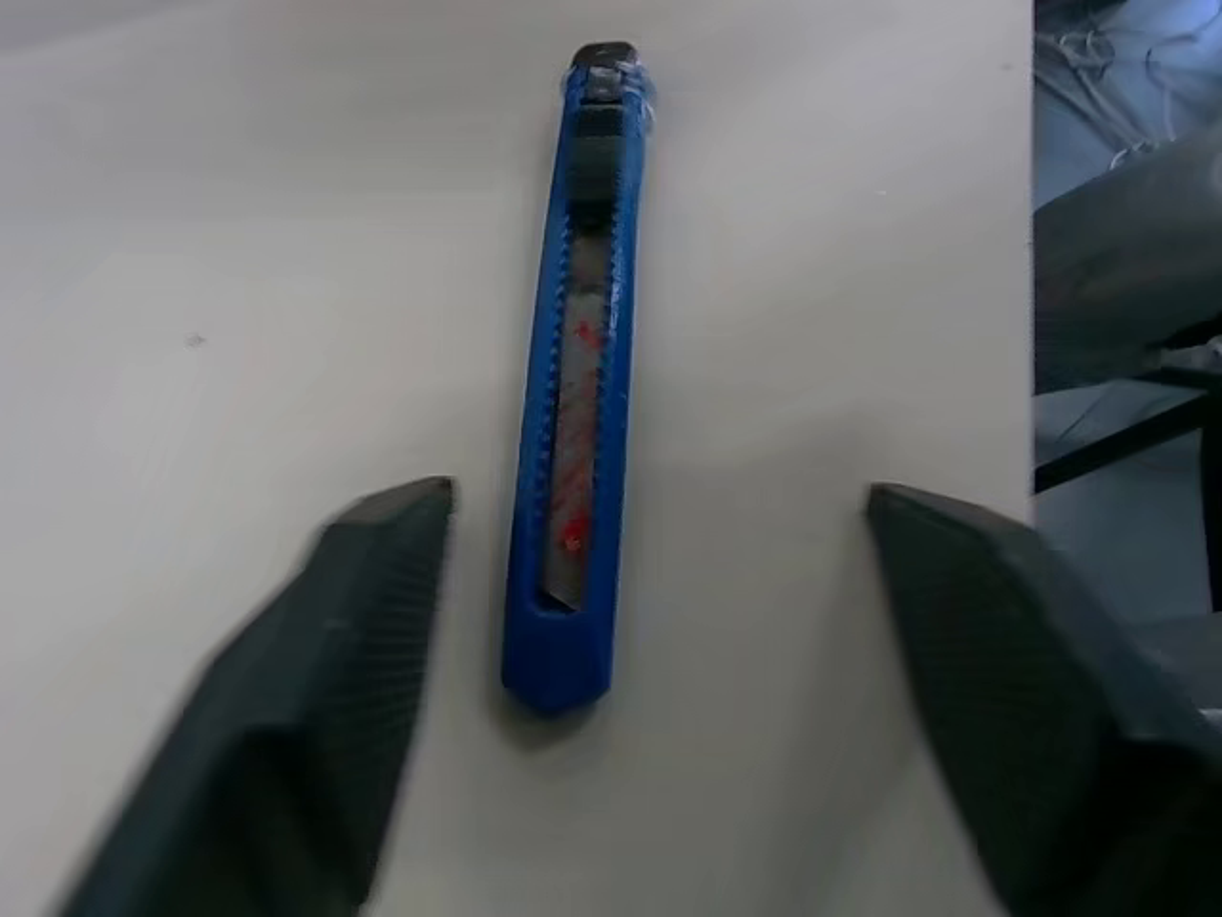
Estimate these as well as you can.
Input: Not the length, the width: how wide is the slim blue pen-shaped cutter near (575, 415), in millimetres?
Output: 15 millimetres
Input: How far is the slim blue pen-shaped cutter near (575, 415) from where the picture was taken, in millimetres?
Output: 105 millimetres
